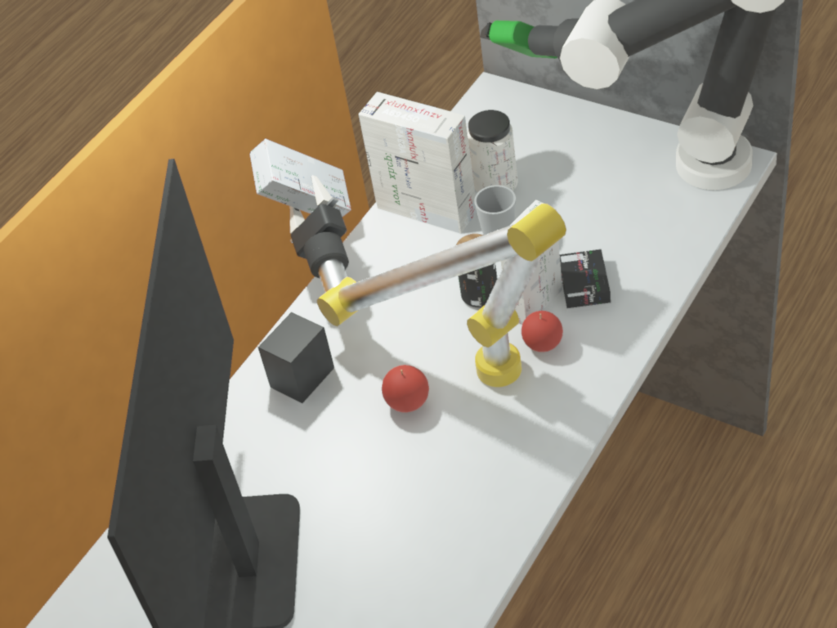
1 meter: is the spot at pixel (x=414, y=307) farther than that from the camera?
yep

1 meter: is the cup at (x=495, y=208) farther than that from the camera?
yep

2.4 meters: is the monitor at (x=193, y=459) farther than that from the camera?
nope

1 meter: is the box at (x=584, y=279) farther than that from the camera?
yep

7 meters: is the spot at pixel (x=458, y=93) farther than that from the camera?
nope

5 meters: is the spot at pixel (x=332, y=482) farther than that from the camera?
nope

